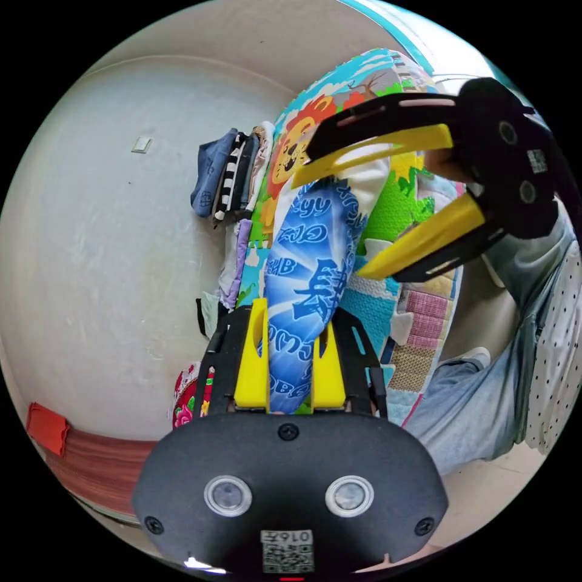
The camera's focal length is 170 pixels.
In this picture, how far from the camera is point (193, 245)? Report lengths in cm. 101.5cm
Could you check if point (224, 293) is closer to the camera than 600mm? no
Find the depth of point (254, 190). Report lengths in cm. 74.2cm
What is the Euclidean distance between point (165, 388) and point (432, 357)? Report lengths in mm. 1648mm
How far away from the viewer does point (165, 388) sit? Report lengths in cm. 103.9cm
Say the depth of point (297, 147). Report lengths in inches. 18.7in
